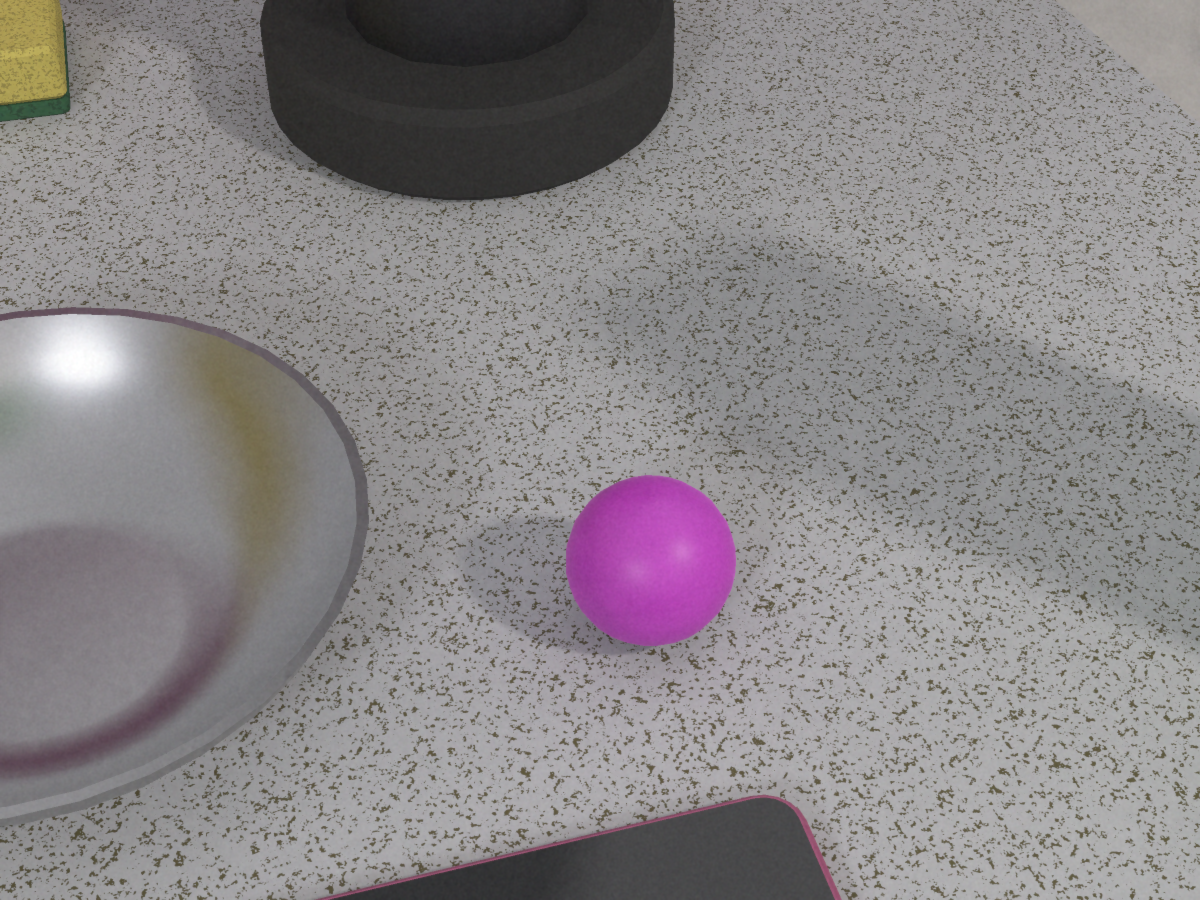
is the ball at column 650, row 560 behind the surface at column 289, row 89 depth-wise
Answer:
No
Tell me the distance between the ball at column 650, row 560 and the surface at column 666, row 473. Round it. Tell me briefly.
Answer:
Straight line: 3 inches.
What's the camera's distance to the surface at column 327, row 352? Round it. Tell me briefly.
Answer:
The surface at column 327, row 352 sits about 22 inches away.
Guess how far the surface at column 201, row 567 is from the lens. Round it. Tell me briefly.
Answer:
Around 19 inches.
